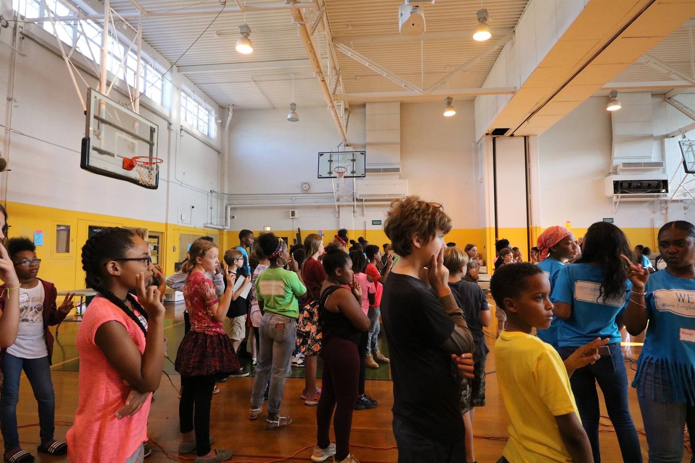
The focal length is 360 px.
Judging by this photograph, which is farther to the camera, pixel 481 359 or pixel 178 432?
pixel 178 432

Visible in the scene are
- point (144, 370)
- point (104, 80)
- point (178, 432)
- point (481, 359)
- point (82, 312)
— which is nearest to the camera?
point (144, 370)

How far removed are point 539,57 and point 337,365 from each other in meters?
6.68

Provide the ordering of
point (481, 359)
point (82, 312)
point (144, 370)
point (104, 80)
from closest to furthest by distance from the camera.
point (144, 370) → point (481, 359) → point (104, 80) → point (82, 312)

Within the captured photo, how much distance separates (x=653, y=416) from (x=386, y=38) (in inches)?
343

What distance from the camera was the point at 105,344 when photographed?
1.18 meters

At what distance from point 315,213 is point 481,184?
226 inches

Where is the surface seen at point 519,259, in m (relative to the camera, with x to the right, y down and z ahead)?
(3.24, 0.53, 6.79)

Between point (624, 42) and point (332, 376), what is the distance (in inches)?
264

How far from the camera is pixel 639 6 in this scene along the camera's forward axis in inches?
187

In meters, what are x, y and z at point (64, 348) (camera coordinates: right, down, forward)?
(-4.14, 1.71, 5.28)

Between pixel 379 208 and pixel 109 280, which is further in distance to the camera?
pixel 379 208

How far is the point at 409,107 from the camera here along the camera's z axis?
12.6 meters

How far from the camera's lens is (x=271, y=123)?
1332 cm

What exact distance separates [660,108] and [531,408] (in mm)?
14809

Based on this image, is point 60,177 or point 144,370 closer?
point 144,370

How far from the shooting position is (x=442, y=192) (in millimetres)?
12383

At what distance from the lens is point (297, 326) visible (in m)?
2.81

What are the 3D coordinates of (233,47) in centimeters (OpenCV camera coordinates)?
(-294, -472, 928)

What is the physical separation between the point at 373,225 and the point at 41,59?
366 inches

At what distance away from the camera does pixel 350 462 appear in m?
2.29

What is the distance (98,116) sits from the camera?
5.75 meters

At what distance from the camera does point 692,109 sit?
37.7 feet
